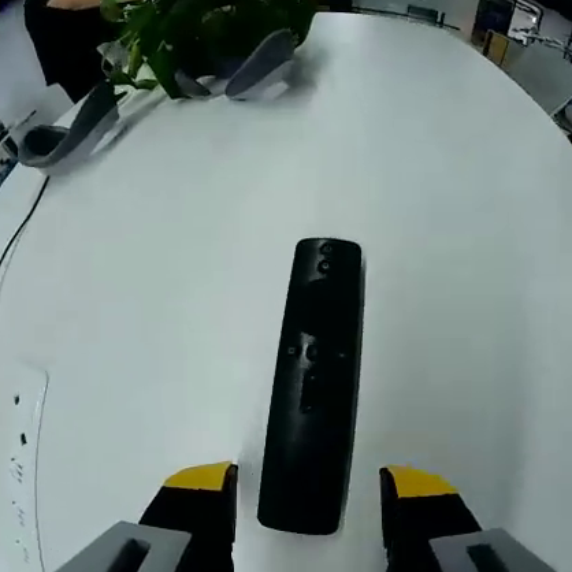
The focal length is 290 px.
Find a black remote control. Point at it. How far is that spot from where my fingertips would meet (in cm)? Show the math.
Where the fingertips would meet: at (306, 434), depth ~ 12.4 cm
Black remote control: at (311, 429), depth ~ 11.8 cm
Forward = object depth - fingertip depth = 11.8 - 12.4 = -0.6 cm
Right of the fingertips ~ 0.2 cm
Down from the fingertips ~ -0.5 cm
Total distance = sqrt(forward**2 + right**2 + down**2) = sqrt((-0.6)**2 + 0.2**2 + (-0.5)**2) = 0.8 cm
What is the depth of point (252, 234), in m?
0.176
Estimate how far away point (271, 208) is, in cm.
18.4
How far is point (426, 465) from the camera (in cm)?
12.4
